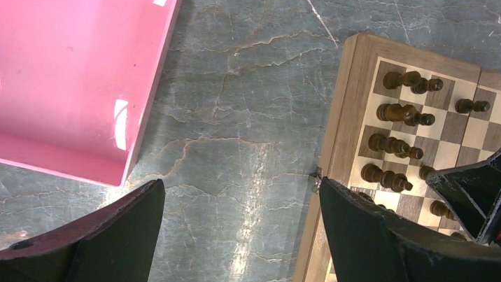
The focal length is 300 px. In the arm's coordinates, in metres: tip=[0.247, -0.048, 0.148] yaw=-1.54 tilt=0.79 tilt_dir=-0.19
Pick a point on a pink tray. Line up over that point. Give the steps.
Pink tray: pixel (56, 42)
Spot straight below the gripper: (210, 151)
Gap right in the image ≈ -0.123 m
Gap up in the image ≈ 0.093 m
Image right, in the arm's axes = (cos(yaw), sin(yaw)) = (cos(-1.54), sin(-1.54)) = (0.031, -1.000)
Image up, in the arm's axes = (-sin(yaw), cos(yaw)) = (1.000, 0.031)
Move = gap right × image right + gap up × image up = -0.123 × (0.031, -1.000) + 0.093 × (1.000, 0.031) = (0.089, 0.126) m
Goal = tip + move = (0.247, -0.048) + (0.089, 0.126) = (0.336, 0.078) m
Distance to move = √(0.089² + 0.126²) = 0.154 m
Lined up already (within 0.02 m)? 0.154 ≥ 0.02, so no
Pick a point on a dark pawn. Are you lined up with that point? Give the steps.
Dark pawn: pixel (466, 105)
Spot straight below the gripper: (210, 151)
Gap right in the image ≈ 0.250 m
Gap up in the image ≈ 0.043 m
Image right, in the arm's axes = (cos(yaw), sin(yaw)) = (cos(-1.54), sin(-1.54)) = (0.031, -1.000)
Image up, in the arm's axes = (-sin(yaw), cos(yaw)) = (1.000, 0.031)
Move = gap right × image right + gap up × image up = 0.250 × (0.031, -1.000) + 0.043 × (1.000, 0.031) = (0.051, -0.249) m
Goal = tip + move = (0.247, -0.048) + (0.051, -0.249) = (0.298, -0.297) m
Distance to move = √(0.051² + (-0.249)²) = 0.254 m
Lined up (within 0.02 m)? 0.254 ≥ 0.02, so no
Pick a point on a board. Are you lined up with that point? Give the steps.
Board: pixel (464, 138)
Spot straight below the gripper: (210, 151)
Gap right in the image ≈ 0.263 m
Gap up in the image ≈ 0.009 m
Image right, in the arm's axes = (cos(yaw), sin(yaw)) = (cos(-1.54), sin(-1.54)) = (0.031, -1.000)
Image up, in the arm's axes = (-sin(yaw), cos(yaw)) = (1.000, 0.031)
Move = gap right × image right + gap up × image up = 0.263 × (0.031, -1.000) + 0.009 × (1.000, 0.031) = (0.017, -0.263) m
Goal = tip + move = (0.247, -0.048) + (0.017, -0.263) = (0.264, -0.311) m
Distance to move = √(0.017² + (-0.263)²) = 0.264 m
Lined up (within 0.02 m)? 0.264 ≥ 0.02, so no
